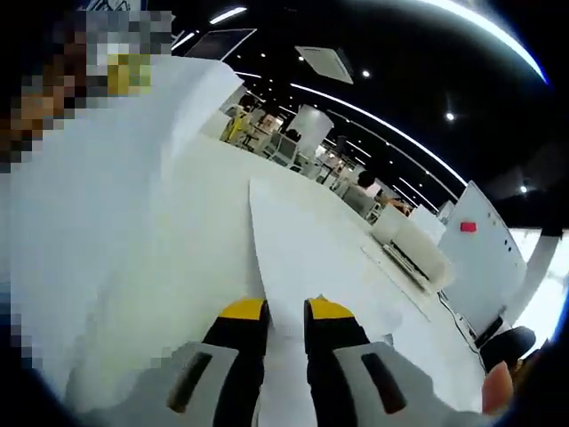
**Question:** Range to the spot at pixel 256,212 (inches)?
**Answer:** 9.7 inches.

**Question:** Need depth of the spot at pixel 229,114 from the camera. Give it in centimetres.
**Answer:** 200.2 centimetres.

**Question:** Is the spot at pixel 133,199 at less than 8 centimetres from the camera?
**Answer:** No.

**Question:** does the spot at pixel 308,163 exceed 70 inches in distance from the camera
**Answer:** Yes.

